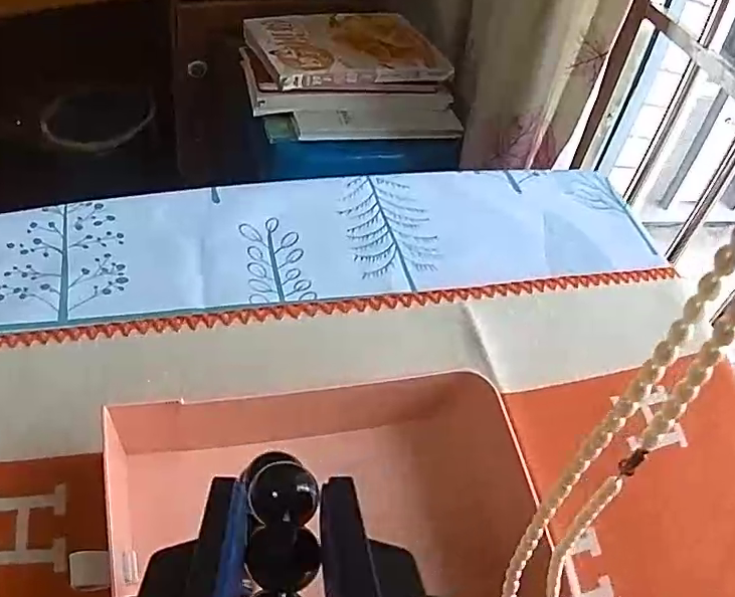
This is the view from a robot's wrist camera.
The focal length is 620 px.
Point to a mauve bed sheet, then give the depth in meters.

I don't see any mauve bed sheet in this image.

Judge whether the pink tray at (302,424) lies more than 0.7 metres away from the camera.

Nope

